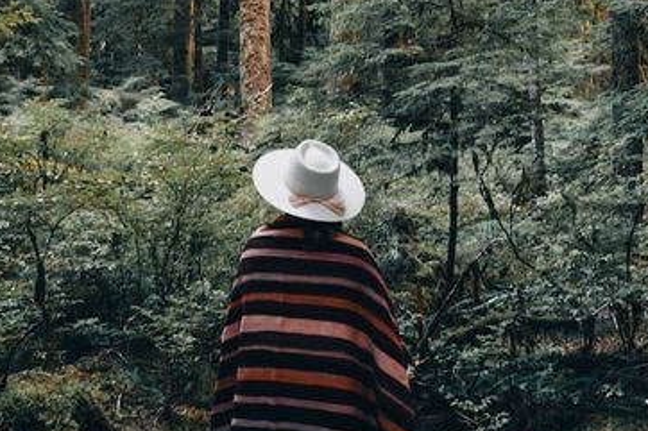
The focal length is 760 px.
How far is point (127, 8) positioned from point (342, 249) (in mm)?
23483

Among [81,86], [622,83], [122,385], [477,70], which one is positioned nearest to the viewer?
[122,385]

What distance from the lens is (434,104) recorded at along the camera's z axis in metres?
8.84

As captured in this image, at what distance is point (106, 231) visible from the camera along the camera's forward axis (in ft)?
28.3

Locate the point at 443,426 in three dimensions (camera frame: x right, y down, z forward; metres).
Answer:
(1.01, 1.77, 6.73)

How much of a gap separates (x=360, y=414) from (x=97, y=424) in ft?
11.1

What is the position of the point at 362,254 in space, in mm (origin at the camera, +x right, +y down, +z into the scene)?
(171, 164, 3417)

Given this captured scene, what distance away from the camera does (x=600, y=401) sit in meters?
6.52

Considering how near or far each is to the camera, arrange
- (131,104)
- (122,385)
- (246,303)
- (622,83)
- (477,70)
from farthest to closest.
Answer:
(131,104)
(622,83)
(477,70)
(122,385)
(246,303)

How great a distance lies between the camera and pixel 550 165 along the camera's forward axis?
8369 millimetres

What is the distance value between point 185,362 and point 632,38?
723cm

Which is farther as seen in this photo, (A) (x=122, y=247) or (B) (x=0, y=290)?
(A) (x=122, y=247)

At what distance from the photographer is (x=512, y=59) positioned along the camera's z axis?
8.16m

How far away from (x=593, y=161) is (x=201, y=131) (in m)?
6.03

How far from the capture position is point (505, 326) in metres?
7.34

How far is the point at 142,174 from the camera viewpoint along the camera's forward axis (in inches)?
307

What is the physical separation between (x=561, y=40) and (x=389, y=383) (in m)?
6.34

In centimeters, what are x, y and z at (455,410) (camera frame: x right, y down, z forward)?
(112, 163, 672)

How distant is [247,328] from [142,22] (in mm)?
23900

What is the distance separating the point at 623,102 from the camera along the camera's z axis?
21.8 feet

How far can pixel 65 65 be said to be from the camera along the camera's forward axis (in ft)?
41.4

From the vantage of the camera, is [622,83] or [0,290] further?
[622,83]

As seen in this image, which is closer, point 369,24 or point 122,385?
point 122,385
